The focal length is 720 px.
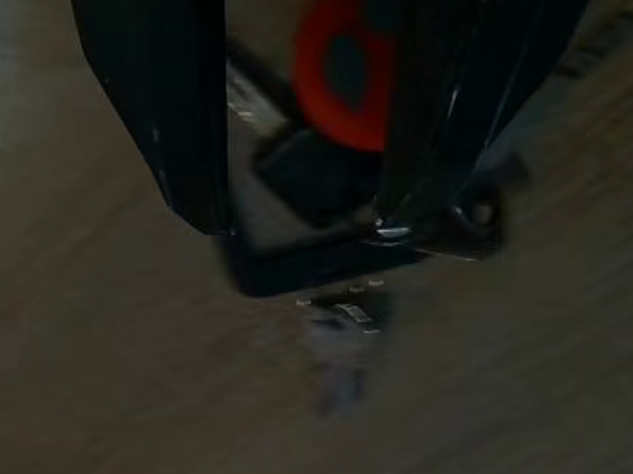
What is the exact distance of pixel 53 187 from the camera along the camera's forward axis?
0.199m

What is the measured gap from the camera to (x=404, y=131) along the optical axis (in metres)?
0.095

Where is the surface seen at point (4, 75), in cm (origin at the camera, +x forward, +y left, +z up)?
(17.8, 8.0, 4.2)

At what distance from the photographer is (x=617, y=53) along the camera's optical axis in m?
0.198

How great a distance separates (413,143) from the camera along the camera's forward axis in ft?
0.302

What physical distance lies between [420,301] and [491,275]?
0.078 ft

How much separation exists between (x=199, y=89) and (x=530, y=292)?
0.628 ft

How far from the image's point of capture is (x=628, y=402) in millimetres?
297

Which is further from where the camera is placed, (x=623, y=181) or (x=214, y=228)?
(x=623, y=181)

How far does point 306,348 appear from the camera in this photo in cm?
25.0

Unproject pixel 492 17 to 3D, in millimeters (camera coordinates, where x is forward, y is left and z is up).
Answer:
(74, -17, 21)

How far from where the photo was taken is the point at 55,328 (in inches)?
9.23

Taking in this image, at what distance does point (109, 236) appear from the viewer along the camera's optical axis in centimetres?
21.1

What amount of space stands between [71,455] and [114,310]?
0.088m

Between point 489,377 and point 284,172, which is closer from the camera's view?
point 284,172

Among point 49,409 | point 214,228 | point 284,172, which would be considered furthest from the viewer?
point 49,409

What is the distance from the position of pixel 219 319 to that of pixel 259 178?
0.058m

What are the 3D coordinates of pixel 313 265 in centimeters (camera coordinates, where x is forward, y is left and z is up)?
(22.4, 0.1, -0.9)

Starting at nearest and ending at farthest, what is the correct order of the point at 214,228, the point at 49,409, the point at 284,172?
the point at 214,228
the point at 284,172
the point at 49,409

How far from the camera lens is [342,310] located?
24.1cm

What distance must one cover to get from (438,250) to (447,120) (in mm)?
144

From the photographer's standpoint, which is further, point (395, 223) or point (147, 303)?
point (147, 303)

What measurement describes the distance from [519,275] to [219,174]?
172 millimetres
